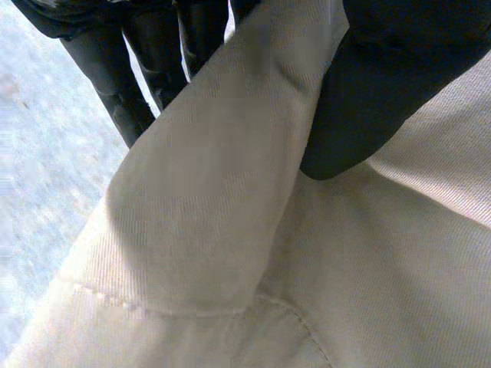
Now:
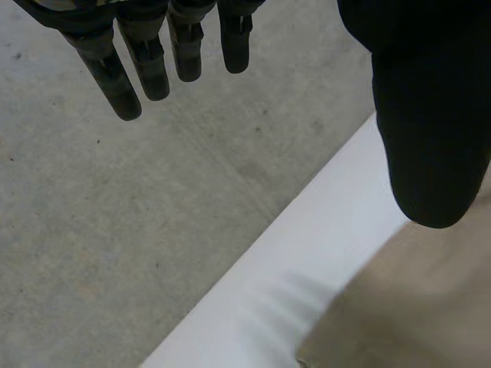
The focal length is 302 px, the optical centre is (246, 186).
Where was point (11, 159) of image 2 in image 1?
[26, 106]
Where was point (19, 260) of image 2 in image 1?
[20, 207]
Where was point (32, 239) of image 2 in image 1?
[36, 189]
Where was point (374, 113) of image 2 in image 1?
hidden
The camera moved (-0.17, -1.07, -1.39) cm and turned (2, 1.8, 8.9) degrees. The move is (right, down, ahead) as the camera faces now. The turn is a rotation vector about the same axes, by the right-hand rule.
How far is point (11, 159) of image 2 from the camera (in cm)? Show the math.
Match in image 1: (26, 106)
Lens distortion: small
Corrected for the turn = (26, 106) rotated by (-2, -1.8, -8.9) degrees = (4, 152)
Shift in x = 4 - 11 = -7 px, too small to triangulate
Depth by eye: about 45.1 cm
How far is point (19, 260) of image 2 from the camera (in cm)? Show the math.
Match in image 1: (20, 207)
Lens distortion: small
Corrected for the turn = (20, 207) rotated by (-2, -1.8, -8.9) degrees = (11, 255)
Shift in x = 11 - 19 = -8 px, too small to triangulate
Depth by eye: about 44.8 cm
